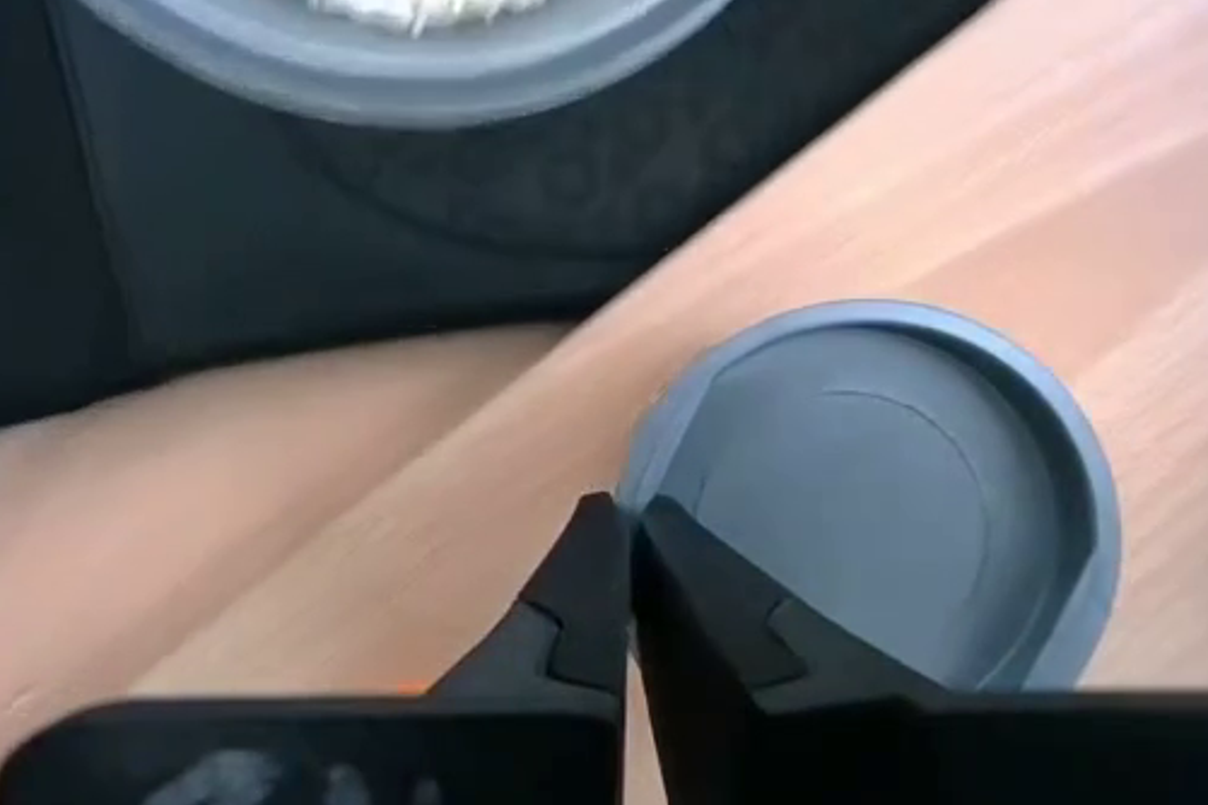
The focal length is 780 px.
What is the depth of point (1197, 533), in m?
0.168
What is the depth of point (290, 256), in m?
0.169
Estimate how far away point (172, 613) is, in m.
0.180
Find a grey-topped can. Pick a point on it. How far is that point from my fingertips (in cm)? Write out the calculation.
Where the fingertips would meet: pixel (624, 546), depth ~ 10.9 cm
Grey-topped can: pixel (890, 502), depth ~ 11.6 cm
Forward = object depth - fingertip depth = 11.6 - 10.9 = 0.7 cm
Right of the fingertips ~ 4.0 cm
Down from the fingertips ~ -0.5 cm
Total distance = sqrt(forward**2 + right**2 + down**2) = sqrt(0.7**2 + 4.0**2 + (-0.5)**2) = 4.1 cm
